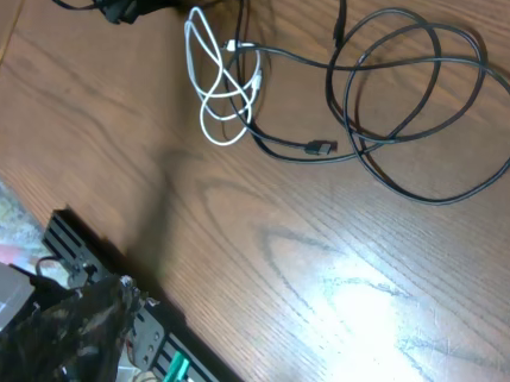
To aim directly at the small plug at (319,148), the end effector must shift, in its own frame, down.
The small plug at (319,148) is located 34 centimeters from the end effector's fingertips.
